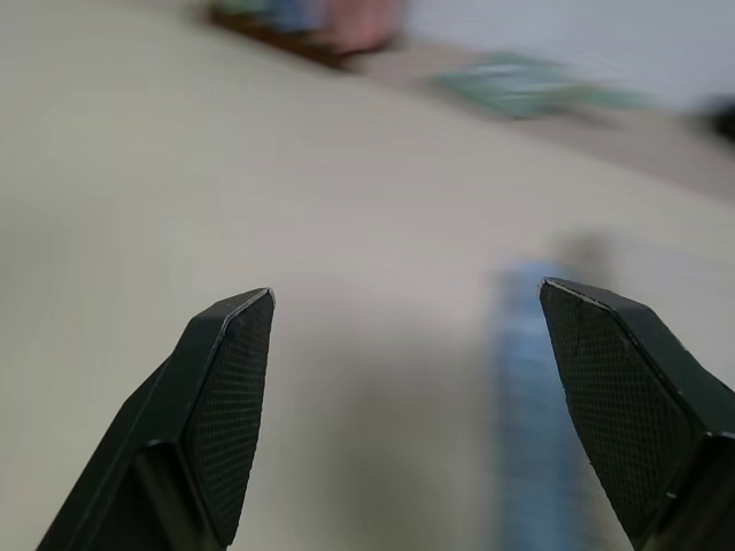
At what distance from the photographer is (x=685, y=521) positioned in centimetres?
6.1

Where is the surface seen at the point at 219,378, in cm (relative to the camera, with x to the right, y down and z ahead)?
(-2.2, 1.6, 6.9)

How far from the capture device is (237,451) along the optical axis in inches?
2.95

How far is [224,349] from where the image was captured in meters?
0.07

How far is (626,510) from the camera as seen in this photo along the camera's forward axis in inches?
2.76

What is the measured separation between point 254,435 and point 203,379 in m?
0.03

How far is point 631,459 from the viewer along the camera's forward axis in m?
0.07

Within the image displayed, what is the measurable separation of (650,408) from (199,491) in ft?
0.21

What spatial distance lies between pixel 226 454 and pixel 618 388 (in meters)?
0.06

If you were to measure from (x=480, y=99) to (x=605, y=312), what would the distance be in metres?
0.44

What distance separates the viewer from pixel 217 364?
0.07m

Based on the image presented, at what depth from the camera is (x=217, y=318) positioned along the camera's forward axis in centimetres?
7.5

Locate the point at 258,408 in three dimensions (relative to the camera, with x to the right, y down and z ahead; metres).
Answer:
(-0.021, 0.027, 0.090)

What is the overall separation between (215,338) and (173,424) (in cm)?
1.5

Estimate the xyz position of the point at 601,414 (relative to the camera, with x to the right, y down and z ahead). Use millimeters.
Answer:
(41, 24, 77)

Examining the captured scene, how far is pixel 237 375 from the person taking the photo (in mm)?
76

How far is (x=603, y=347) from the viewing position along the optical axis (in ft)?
0.25
